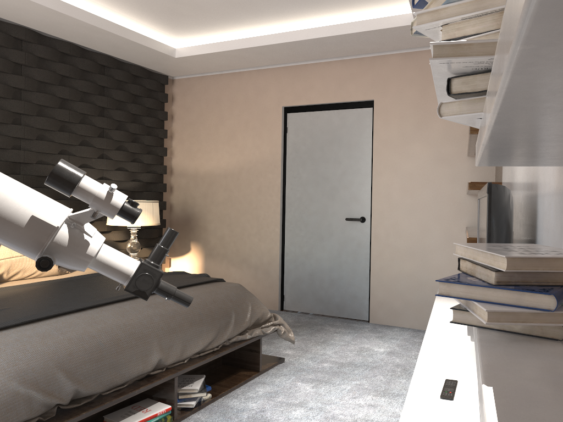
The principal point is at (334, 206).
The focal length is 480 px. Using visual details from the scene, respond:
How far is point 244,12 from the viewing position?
4.00 m

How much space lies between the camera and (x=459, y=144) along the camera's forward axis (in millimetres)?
4181

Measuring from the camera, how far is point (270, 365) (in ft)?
10.7

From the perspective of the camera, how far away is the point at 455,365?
224 centimetres

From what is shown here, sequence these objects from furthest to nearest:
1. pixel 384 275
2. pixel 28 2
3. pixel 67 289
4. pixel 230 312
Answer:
pixel 384 275
pixel 28 2
pixel 230 312
pixel 67 289

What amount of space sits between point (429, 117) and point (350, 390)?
8.10 ft

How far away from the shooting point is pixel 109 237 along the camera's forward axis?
4.74m

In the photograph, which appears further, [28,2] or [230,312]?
[28,2]

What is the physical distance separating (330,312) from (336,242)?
70 cm

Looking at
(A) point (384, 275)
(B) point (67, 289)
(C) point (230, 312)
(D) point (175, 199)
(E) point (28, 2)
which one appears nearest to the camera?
(B) point (67, 289)

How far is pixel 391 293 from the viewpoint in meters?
4.45

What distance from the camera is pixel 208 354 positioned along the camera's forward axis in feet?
8.85

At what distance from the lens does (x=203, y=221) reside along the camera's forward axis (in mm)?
5370

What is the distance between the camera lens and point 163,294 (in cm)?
86

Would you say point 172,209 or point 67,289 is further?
point 172,209

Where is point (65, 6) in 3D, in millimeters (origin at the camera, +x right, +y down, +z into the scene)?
(-2024, -1499, 3635)

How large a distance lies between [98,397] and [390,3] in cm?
327

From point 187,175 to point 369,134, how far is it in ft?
7.22

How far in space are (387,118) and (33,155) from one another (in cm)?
305

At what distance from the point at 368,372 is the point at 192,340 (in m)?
1.23

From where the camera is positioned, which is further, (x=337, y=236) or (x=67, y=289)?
(x=337, y=236)

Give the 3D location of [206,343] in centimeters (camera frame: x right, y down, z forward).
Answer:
(-71, 76, 266)

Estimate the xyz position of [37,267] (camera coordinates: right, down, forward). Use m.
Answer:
(-0.45, 0.09, 0.73)
